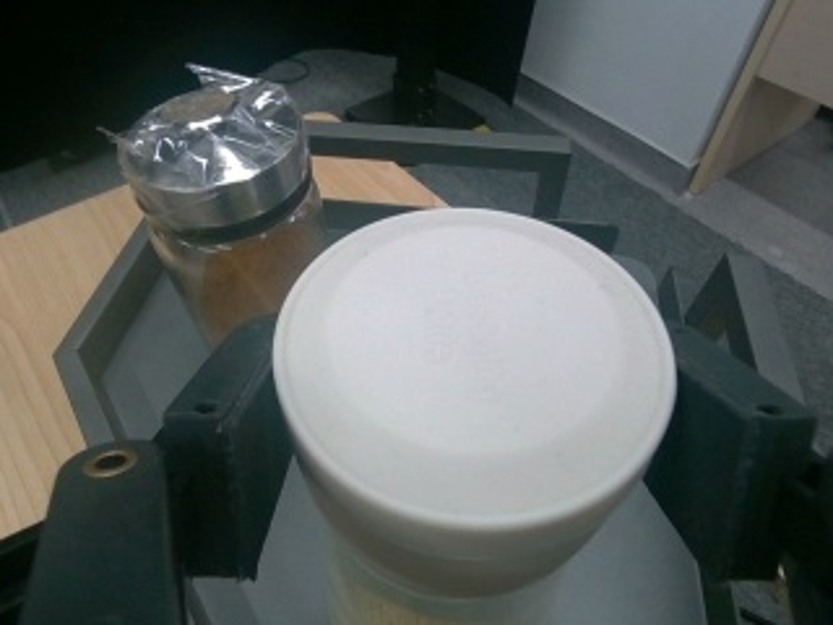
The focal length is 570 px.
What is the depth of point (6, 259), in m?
0.533
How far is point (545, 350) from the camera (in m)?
0.083
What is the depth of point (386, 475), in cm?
7.1
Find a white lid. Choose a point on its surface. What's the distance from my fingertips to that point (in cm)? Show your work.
Where the fingertips would meet: at (452, 345), depth ~ 11.2 cm
White lid: at (475, 365), depth ~ 8.1 cm
Ahead = object depth - fingertip depth = 8.1 - 11.2 = -3.1 cm
Right of the fingertips ~ 0.1 cm
Down from the fingertips ~ 0.1 cm
Straight-line distance = sqrt(ahead**2 + right**2 + down**2) = sqrt((-3.1)**2 + 0.1**2 + 0.1**2) = 3.1 cm
